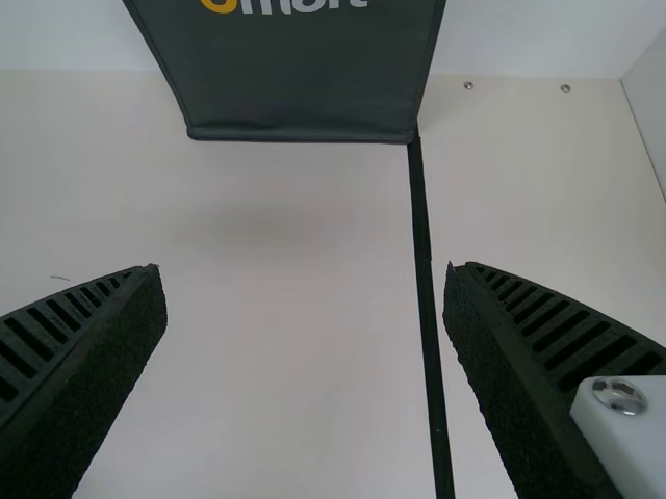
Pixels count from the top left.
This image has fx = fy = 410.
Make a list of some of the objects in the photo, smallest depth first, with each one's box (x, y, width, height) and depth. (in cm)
black strap: [407, 130, 48, 369]; 38.7 cm
dark gray fabric bag: [124, 0, 321, 143]; 44.5 cm

